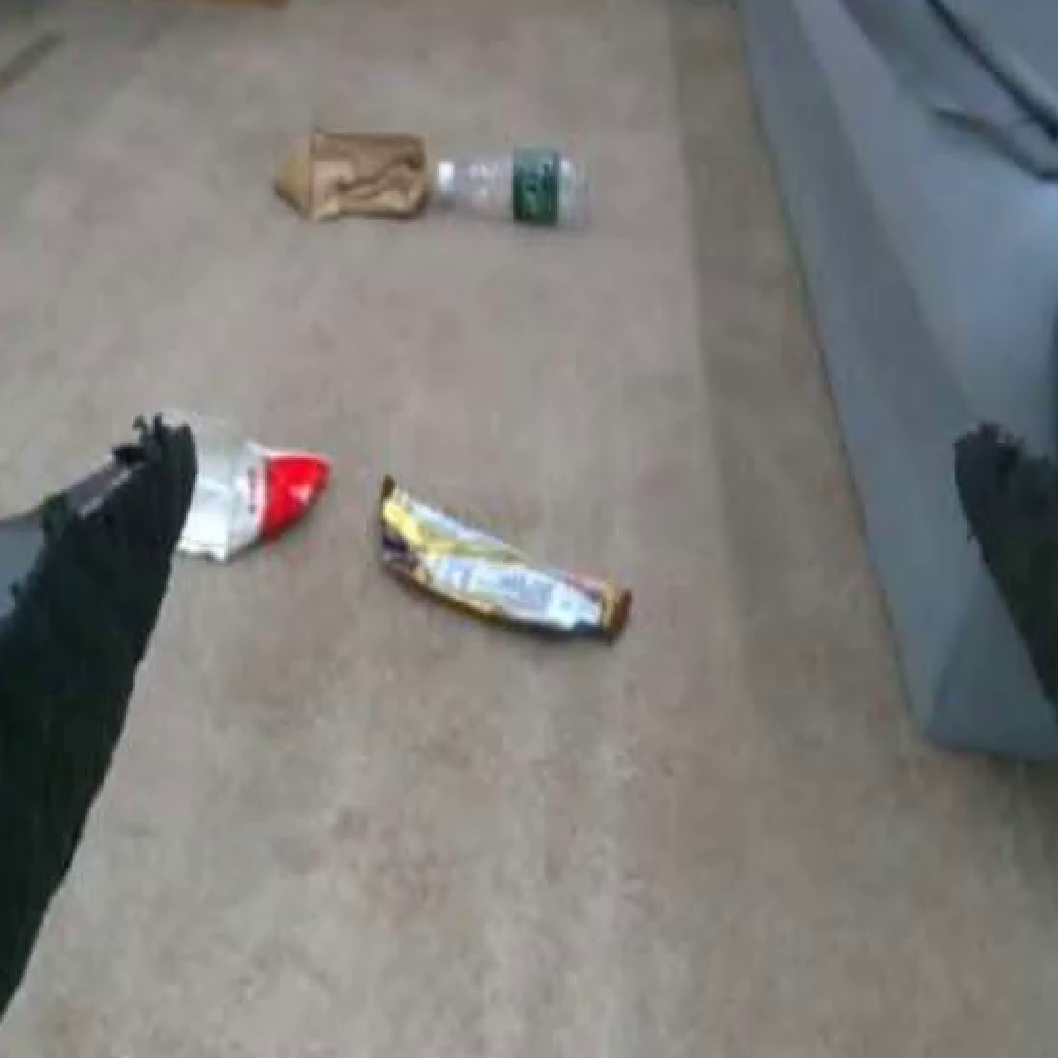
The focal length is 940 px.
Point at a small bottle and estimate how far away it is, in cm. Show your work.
Pixel: (532, 184)
Edges: (434, 188), (585, 188)
Apparent span = 585 − 434 = 151 px
Physical span ≈ 18.1 cm
Distance from the camera = focal length × physical span / apparent span = 940 × 18.1 / 151 = 112.7 cm
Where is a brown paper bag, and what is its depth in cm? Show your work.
Pixel: (339, 175)
Edges: (277, 176), (430, 176)
Apparent span = 430 − 277 = 153 px
Physical span ≈ 18.2 cm
Distance from the camera = focal length × physical span / apparent span = 940 × 18.2 / 153 = 111.8 cm
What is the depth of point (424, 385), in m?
0.888
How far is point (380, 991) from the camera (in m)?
0.505
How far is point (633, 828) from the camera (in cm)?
58.1
